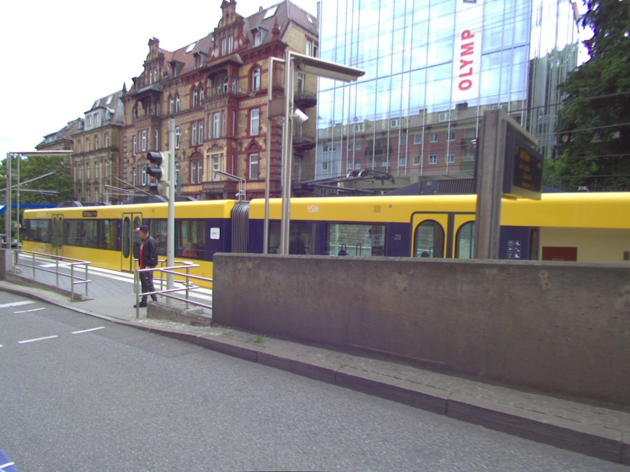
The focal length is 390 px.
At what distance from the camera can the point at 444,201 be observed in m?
7.05

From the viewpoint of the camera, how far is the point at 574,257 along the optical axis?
3260 mm

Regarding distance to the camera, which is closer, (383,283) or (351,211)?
(383,283)

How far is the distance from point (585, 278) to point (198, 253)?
31.3ft

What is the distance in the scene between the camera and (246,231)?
1007cm

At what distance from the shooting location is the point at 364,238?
10.8 meters

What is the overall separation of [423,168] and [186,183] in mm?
23572

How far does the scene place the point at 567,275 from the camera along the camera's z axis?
3.25 metres

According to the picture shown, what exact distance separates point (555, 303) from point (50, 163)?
60587 mm

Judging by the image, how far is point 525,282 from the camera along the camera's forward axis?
345cm

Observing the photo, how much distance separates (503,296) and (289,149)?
3.42 m

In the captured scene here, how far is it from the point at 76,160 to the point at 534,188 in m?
62.6

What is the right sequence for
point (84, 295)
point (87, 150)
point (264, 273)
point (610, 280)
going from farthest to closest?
point (87, 150)
point (84, 295)
point (264, 273)
point (610, 280)

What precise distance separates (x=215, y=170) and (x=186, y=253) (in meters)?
9.44

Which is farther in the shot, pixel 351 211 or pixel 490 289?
pixel 351 211

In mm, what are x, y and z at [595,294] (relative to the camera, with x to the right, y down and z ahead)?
(2121, 434, 3153)

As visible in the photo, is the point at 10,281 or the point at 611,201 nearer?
the point at 611,201

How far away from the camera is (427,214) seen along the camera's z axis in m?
7.23

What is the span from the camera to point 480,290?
363 cm

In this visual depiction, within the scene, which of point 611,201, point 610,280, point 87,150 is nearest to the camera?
point 610,280

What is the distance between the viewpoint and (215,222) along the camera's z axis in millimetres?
10608

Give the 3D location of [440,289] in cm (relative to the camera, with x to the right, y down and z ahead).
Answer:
(118, 50, 384)

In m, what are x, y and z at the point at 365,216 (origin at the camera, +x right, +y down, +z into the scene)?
(0.99, -0.39, 7.98)
